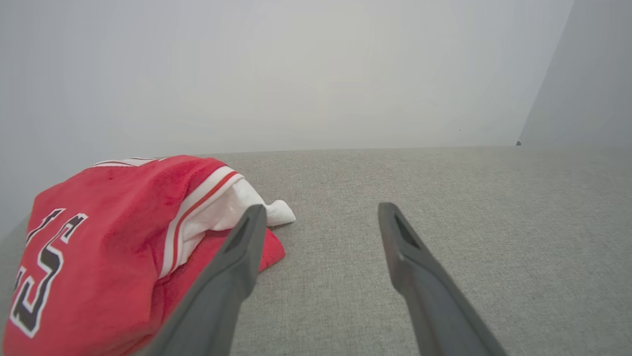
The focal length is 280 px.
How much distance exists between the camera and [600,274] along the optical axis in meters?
0.220

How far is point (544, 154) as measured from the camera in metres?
0.407

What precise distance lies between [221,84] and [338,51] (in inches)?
9.43

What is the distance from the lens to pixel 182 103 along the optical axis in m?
0.577

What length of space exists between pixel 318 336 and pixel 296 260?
67mm

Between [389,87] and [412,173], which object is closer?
[412,173]

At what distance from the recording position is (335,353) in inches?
7.03

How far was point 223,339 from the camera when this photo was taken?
0.219 ft

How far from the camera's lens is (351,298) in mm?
210

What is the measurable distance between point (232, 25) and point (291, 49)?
113 millimetres

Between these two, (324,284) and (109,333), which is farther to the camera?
(324,284)

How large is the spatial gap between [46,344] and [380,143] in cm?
62.4

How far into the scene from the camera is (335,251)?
24.7cm

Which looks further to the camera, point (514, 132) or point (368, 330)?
point (514, 132)

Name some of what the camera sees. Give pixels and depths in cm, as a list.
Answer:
- garment (103, 242): 14.7 cm

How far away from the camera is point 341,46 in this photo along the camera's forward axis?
0.554m

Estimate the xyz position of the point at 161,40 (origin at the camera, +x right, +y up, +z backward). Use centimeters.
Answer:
(-27.8, 24.9, -51.8)

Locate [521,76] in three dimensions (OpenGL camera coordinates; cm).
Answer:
(46.9, 23.2, -61.8)
